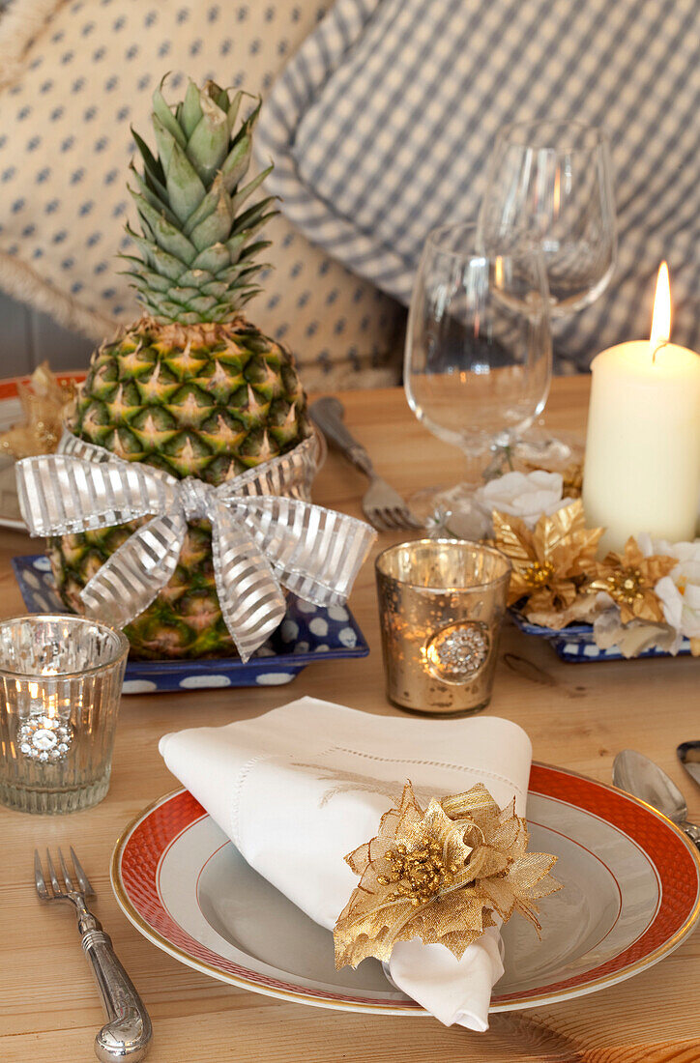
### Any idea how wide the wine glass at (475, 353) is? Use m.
0.088

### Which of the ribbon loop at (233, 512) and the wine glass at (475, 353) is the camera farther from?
wine glass

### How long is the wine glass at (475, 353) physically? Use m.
0.174

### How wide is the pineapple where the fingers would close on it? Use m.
0.100

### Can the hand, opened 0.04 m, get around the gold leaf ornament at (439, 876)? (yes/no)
No

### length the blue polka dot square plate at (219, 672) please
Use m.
0.177

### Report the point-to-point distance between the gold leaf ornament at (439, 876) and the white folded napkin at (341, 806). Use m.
0.062

